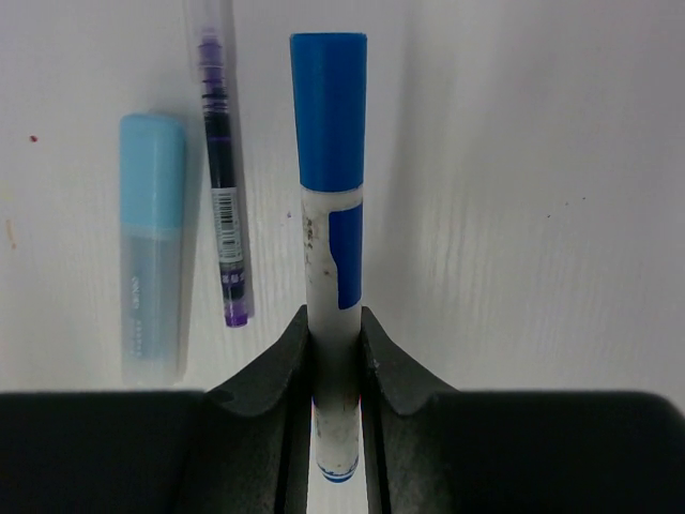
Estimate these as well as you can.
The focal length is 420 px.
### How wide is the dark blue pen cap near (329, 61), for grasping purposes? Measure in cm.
1.4 centimeters

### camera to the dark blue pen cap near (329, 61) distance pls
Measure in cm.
7.9 centimeters

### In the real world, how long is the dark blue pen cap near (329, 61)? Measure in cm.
3.1 centimeters

